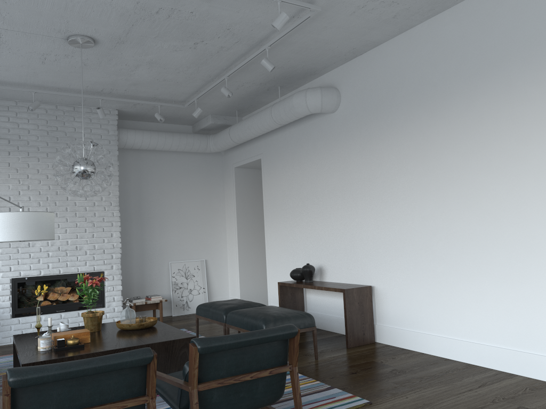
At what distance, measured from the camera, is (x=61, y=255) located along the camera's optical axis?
6.47m

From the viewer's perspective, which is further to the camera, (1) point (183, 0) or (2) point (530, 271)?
(1) point (183, 0)

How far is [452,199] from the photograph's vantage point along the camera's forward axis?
434cm

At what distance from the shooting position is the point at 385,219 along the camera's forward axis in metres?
5.08

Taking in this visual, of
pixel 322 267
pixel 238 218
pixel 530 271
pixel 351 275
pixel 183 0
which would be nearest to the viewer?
pixel 530 271

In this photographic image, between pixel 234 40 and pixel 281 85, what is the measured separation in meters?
1.58

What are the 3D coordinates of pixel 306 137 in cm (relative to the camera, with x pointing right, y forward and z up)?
(45, 631, 89)

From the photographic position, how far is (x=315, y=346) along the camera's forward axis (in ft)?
15.0

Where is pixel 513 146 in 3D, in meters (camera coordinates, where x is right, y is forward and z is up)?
(1.95, 3.84, 0.47)

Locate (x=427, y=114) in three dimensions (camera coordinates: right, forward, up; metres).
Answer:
(1.50, 4.57, 0.87)

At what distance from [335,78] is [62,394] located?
15.4 ft

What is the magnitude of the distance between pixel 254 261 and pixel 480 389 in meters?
5.08

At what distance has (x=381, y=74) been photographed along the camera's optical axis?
511 centimetres

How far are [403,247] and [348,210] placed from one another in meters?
0.95

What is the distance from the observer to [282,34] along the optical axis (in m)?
4.57

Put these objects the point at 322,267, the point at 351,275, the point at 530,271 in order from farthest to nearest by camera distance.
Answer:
the point at 322,267
the point at 351,275
the point at 530,271

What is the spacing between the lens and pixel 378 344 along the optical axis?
5.06m

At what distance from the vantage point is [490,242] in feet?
13.2

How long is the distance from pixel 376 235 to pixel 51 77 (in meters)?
4.20

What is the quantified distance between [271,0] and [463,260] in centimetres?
284

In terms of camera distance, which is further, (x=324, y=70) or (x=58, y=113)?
(x=58, y=113)

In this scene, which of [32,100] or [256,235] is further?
[256,235]

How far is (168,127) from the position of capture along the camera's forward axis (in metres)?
8.05
